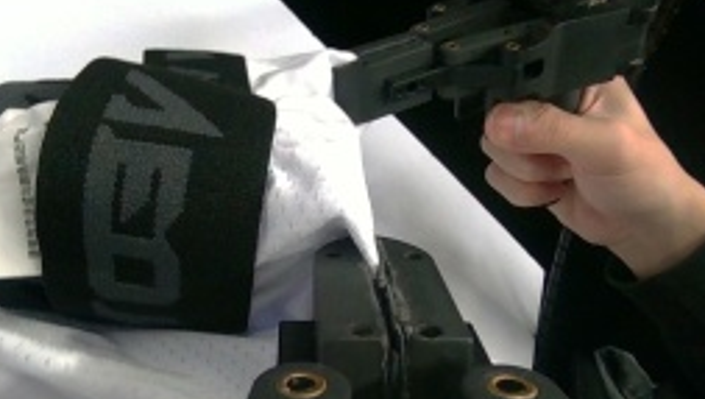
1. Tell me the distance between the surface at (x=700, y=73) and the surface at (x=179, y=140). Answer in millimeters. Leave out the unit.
1060
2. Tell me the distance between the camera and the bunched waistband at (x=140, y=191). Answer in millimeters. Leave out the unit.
103
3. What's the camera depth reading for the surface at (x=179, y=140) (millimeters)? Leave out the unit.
95
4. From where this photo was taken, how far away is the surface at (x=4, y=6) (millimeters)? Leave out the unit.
237
